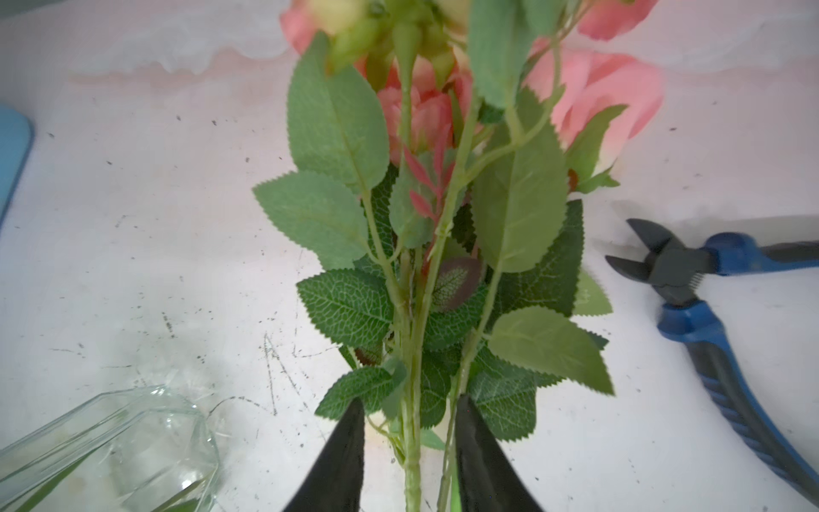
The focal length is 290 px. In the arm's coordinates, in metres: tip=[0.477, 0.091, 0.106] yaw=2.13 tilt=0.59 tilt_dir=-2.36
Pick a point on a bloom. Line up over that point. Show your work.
Bloom: pixel (604, 80)
Spot straight below the gripper: (414, 391)
Error right in the picture ≈ 0.079 m
Error up in the picture ≈ 0.121 m
Picture right, in the arm's axes = (cos(yaw), sin(yaw)) = (cos(2.13), sin(2.13)) = (-0.531, 0.848)
Picture up, in the arm's axes = (-sin(yaw), cos(yaw)) = (-0.848, -0.531)
Move = error right · picture right + error up · picture up = 0.079 · (-0.531, 0.848) + 0.121 · (-0.848, -0.531) = (-0.145, 0.003) m
New position = tip + move = (0.477, 0.091) + (-0.145, 0.003) = (0.332, 0.094) m
Distance to move = √((-0.145)² + 0.003²) = 0.145 m
Lined up already (within 0.02 m)? 0.145 ≥ 0.02, so no
